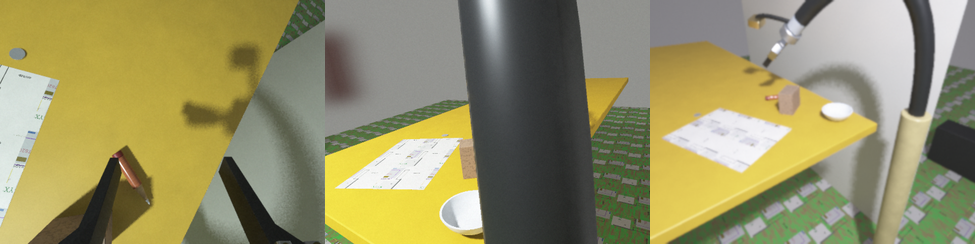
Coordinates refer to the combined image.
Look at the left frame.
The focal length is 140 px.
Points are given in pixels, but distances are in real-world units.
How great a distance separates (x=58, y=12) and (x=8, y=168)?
0.285 m

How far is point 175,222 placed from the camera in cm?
24.1

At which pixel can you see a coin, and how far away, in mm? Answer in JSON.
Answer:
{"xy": [17, 53], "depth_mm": 226}

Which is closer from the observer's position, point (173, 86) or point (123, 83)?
point (123, 83)

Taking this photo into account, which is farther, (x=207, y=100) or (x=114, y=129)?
(x=207, y=100)

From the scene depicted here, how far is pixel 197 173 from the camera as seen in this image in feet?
0.880

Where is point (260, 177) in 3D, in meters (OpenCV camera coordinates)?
(0.421, 0.238, 0.580)

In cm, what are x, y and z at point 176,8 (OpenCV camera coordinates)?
(3.4, -27.8, 33.2)

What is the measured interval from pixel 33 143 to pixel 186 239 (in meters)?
0.829

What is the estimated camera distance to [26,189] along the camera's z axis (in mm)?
199

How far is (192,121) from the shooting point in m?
0.287

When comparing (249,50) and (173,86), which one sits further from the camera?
(249,50)

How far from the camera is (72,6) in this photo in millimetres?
267

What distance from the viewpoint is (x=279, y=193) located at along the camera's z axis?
48.4 cm

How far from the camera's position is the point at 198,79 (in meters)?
0.310

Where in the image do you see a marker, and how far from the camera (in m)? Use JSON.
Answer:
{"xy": [131, 175], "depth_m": 0.222}

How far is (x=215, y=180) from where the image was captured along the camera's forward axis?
31.48 inches

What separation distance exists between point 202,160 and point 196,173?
0.091 ft

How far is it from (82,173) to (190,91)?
256mm
